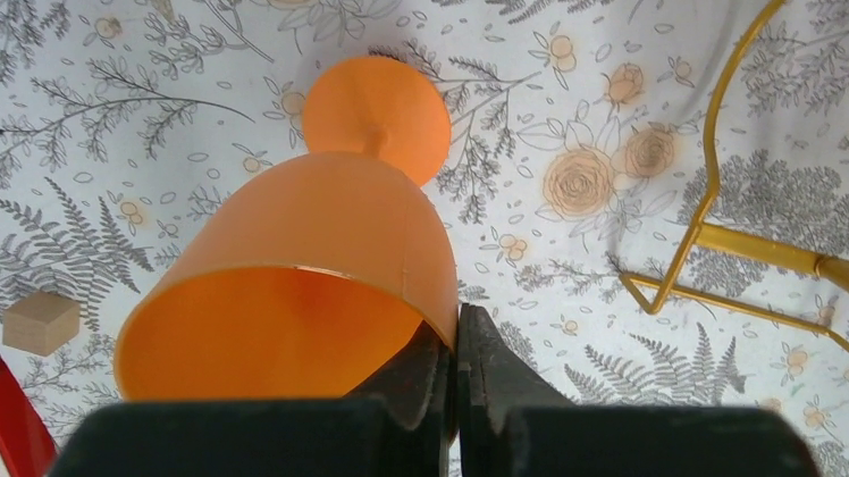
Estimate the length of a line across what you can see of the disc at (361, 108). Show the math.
Actual span ~ 7.0 cm
Edge pixels: (309, 92), (450, 136)
Apparent span = sqrt((450 - 309)**2 + (136 - 92)**2) = 148 px
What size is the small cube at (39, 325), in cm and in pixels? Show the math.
Actual span ~ 3.5 cm
Edge pixels: (33, 353), (48, 293)
Apparent span = sqrt((48 - 33)**2 + (353 - 293)**2) = 62 px
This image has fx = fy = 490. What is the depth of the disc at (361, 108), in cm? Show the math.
Distance = focal length * actual span / apparent span = 490 * 7.0 / 148 = 23.2 cm
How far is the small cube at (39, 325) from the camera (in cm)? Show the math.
Distance = focal length * actual span / apparent span = 490 * 3.5 / 62 = 27.7 cm
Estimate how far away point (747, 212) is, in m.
0.279
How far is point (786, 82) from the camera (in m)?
0.249
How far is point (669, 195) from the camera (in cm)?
27.4
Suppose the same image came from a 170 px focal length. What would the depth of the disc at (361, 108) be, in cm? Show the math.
Distance = focal length * actual span / apparent span = 170 * 7.0 / 148 = 8.0 cm
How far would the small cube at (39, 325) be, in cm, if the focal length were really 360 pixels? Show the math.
Distance = focal length * actual span / apparent span = 360 * 3.5 / 62 = 20.3 cm
